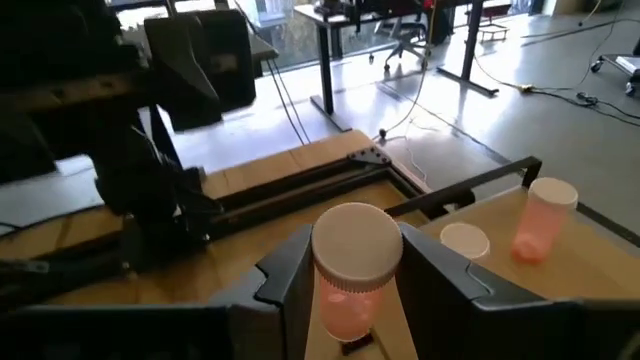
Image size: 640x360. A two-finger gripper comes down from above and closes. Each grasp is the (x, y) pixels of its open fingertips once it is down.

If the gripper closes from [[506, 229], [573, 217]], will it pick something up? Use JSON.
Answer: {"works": true}

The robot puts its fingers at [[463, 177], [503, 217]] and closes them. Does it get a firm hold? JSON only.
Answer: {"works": false, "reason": "finger_hits_object"}

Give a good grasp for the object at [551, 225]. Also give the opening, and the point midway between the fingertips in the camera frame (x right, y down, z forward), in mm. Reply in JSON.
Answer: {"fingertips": [[504, 210], [581, 238]], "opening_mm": 49, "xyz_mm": [151, 30, 227]}

